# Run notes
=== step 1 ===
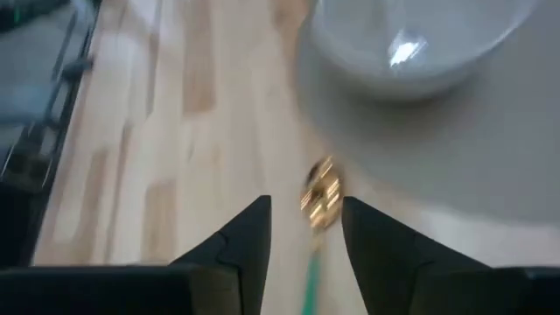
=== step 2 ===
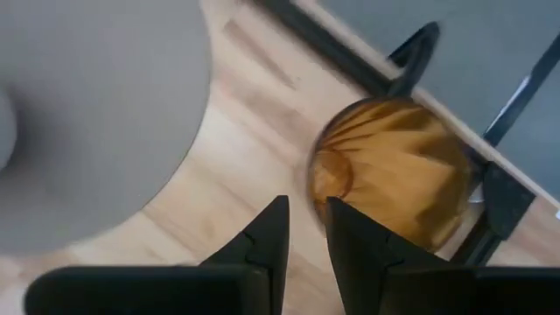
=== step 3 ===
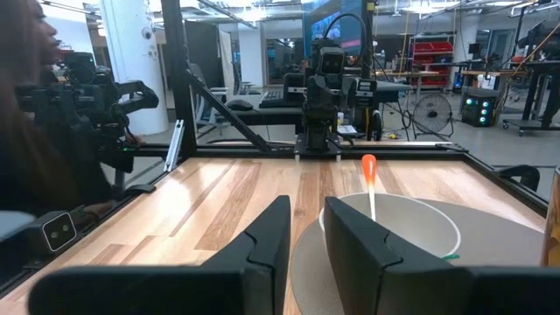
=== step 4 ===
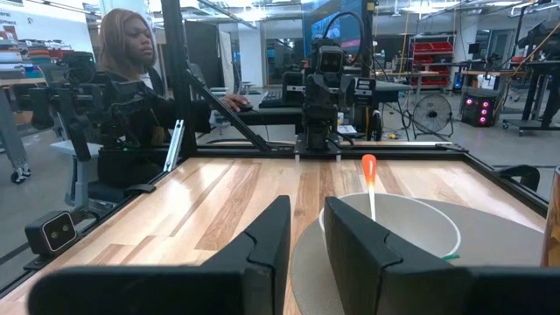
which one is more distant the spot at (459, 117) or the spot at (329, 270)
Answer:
spot at (459, 117)
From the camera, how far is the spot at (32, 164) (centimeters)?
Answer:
308.5
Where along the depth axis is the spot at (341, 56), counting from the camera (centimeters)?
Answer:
57.5
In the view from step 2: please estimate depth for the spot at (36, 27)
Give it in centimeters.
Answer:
28.3
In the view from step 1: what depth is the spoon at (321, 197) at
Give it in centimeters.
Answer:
24.1
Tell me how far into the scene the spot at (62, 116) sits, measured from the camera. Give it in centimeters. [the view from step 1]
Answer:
40.7
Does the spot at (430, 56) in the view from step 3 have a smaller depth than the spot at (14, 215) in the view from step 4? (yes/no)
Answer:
no
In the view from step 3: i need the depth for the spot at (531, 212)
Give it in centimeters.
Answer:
46.3
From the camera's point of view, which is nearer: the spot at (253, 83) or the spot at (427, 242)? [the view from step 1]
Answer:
spot at (427, 242)
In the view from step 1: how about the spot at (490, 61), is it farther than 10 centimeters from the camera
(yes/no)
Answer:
yes
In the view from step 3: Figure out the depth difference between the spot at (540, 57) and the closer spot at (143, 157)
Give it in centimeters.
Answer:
276.4
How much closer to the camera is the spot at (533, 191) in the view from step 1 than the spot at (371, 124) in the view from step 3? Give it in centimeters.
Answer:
137.4
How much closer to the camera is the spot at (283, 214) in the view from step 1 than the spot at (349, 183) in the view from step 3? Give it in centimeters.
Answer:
35.3
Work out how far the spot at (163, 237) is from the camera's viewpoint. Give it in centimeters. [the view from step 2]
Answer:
28.3
